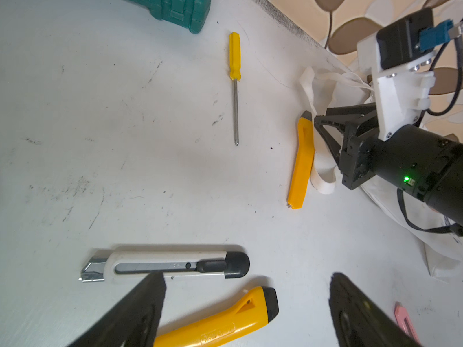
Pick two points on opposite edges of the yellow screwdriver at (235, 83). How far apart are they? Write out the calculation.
Physical size ~ 16.1 cm
Endpoints: (233, 32), (238, 145)
Size in pixels = sqrt((238 - 233)**2 + (145 - 32)**2) = 113 px
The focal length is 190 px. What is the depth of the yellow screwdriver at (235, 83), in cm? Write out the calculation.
Distance from the camera = focal length * physical size / size in pixels = 190 * 16.1 / 113 = 27.1 cm
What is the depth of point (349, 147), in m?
0.217
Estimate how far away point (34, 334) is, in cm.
15.9
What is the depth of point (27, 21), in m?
0.200
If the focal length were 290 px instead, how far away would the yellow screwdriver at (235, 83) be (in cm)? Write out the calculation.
Distance from the camera = focal length * physical size / size in pixels = 290 * 16.1 / 113 = 41.3 cm
